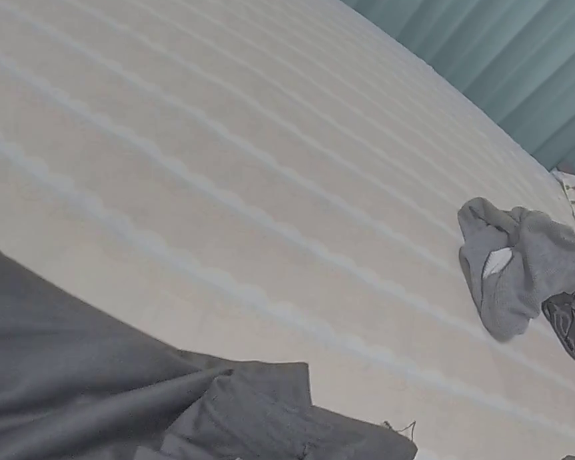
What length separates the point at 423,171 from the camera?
512 millimetres

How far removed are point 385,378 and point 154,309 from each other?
7.11 inches

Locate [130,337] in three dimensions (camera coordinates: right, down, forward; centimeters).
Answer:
(-9.6, 5.9, 20.3)

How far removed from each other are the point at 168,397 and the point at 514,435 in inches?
12.53

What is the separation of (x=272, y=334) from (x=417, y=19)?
1441 millimetres

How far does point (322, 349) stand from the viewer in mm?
253

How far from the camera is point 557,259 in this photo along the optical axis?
0.330 meters

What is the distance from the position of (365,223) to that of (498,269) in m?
0.176

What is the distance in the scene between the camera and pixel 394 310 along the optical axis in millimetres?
305

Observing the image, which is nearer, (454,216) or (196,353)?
(196,353)

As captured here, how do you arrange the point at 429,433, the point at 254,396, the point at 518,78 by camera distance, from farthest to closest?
the point at 518,78 → the point at 429,433 → the point at 254,396

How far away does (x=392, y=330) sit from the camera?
0.949ft

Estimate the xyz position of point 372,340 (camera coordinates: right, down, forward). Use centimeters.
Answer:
(6.9, 9.2, 27.4)

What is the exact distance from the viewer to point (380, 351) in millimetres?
271

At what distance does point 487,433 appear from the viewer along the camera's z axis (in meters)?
0.247

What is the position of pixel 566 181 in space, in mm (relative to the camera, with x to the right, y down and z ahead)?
(975, -224, 990)

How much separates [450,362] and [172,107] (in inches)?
14.92

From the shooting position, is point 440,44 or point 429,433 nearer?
point 429,433

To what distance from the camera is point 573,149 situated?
1221 mm

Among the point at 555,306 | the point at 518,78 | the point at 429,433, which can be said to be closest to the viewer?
the point at 429,433

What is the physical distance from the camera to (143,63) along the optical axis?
396 millimetres

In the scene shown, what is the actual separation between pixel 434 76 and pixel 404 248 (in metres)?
0.867
